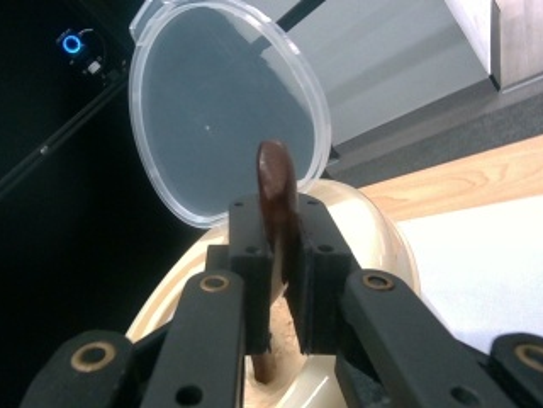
The Euclidean distance from the spoon seen at (x=275, y=181) to the lid seen at (x=221, y=102) measures 13.8 centimetres.
Looking at the lid seen at (x=221, y=102) and the spoon seen at (x=275, y=181), what sits nearer the lens is the spoon.
Judging by eye, pixel (x=513, y=114) is 142.8 centimetres from the camera.
